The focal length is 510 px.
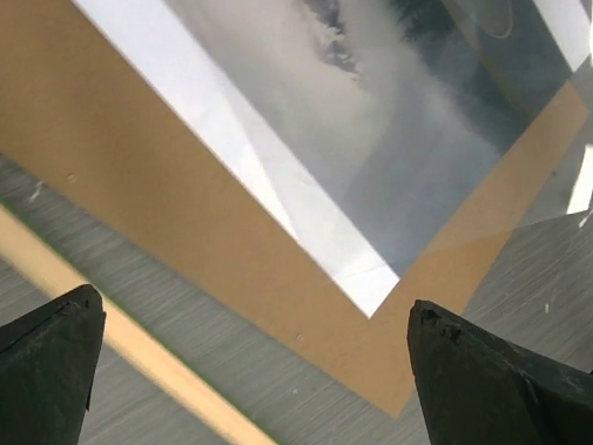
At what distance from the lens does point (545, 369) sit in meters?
0.09

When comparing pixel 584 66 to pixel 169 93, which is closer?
pixel 169 93

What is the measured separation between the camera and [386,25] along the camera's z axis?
345 mm

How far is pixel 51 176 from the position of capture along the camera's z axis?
0.868 feet

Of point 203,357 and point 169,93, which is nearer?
point 169,93

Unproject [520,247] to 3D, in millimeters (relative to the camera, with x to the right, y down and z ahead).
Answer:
(186, 21, 433)

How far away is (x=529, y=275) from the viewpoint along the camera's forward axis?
1.451ft

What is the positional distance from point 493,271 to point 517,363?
0.35m

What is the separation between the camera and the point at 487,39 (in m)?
0.39

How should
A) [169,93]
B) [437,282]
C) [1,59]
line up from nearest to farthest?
[1,59] < [169,93] < [437,282]

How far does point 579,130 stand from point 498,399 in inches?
16.59

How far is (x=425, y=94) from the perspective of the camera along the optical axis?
36.7cm

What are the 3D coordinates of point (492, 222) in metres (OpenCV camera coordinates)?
(0.155, 0.000, 0.412)

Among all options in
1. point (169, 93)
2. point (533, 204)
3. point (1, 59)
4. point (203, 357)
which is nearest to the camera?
point (1, 59)

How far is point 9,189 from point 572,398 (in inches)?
10.49

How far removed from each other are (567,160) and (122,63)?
1.206 ft

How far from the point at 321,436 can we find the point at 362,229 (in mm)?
154

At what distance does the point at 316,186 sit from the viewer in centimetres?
33.8

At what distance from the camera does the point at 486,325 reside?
1.402ft

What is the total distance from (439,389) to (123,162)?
0.22 metres

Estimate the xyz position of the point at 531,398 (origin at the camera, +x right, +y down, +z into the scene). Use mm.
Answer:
(38, 28, 83)

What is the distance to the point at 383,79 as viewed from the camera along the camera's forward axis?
349 millimetres

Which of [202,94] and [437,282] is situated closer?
[202,94]
